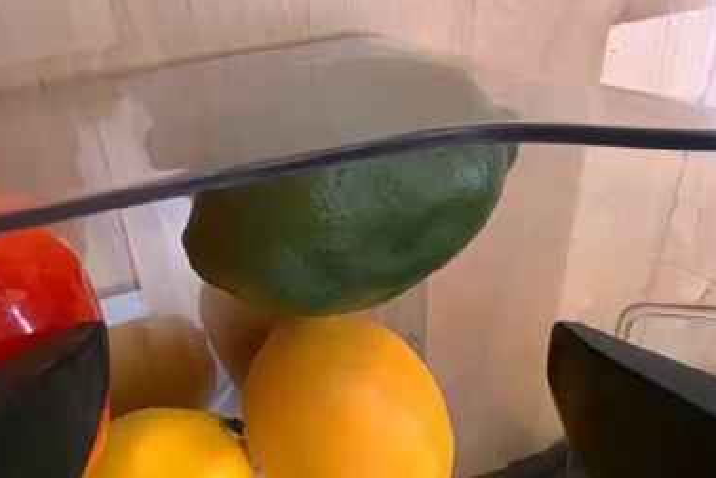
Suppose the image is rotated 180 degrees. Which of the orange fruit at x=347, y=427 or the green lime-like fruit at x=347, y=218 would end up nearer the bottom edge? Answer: the green lime-like fruit
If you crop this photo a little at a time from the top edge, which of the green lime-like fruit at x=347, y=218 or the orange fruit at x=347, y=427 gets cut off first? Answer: the green lime-like fruit
